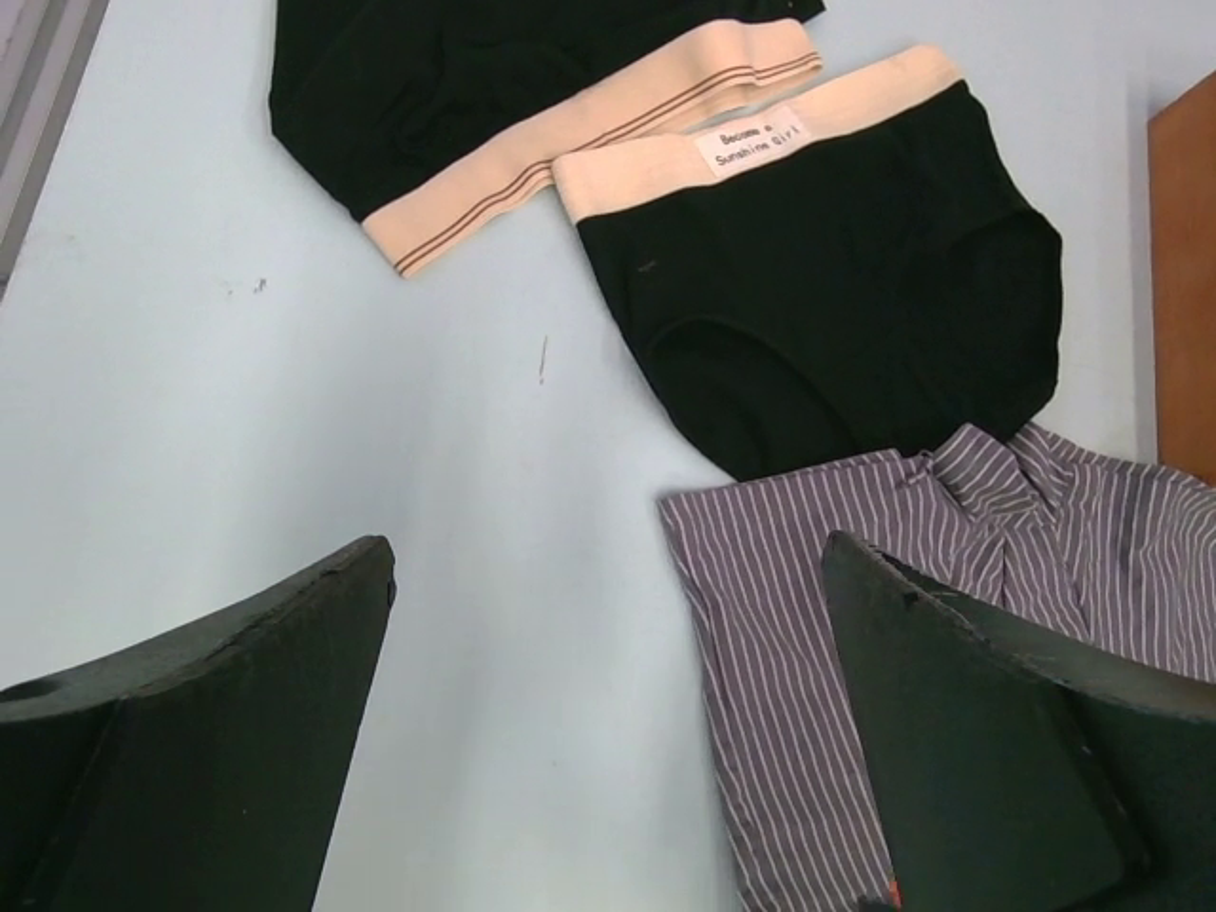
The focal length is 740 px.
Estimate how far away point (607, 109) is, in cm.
39.9
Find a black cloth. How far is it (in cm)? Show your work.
Pixel: (846, 299)
Opposite edges: (790, 156), (896, 447)
Span in pixels = √((896 − 790)² + (447 − 156)²) = 310 px
Physical span ≈ 17.5 cm
Distance from the camera = focal length × physical span / span in pixels = 740 × 17.5 / 310 = 41.8 cm
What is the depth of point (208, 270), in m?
0.350
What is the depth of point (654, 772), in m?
0.339
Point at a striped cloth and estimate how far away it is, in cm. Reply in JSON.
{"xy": [1095, 546], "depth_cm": 40.4}
